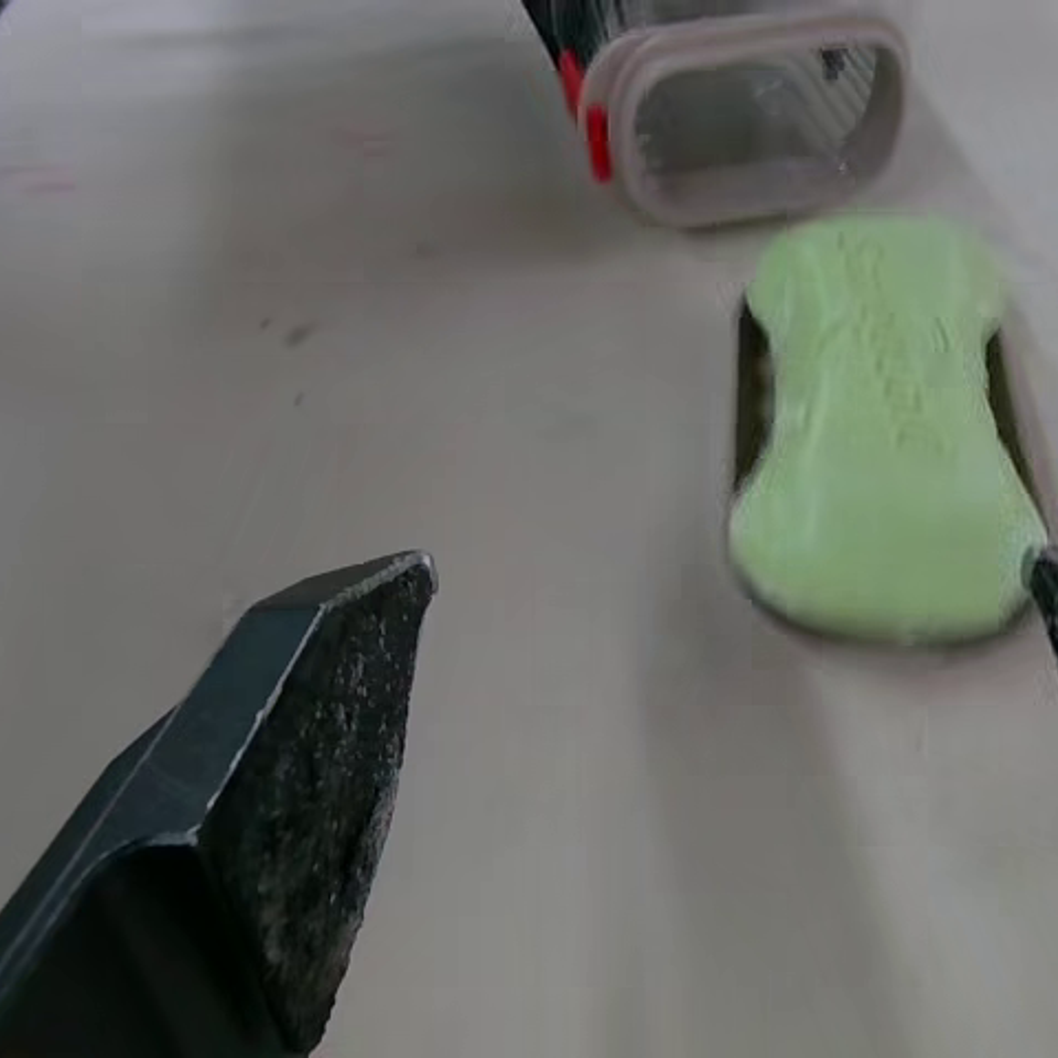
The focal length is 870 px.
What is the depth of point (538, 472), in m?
0.176
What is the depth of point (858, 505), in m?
0.145
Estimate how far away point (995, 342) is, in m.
0.195
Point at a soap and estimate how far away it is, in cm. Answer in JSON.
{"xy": [884, 426], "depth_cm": 15.1}
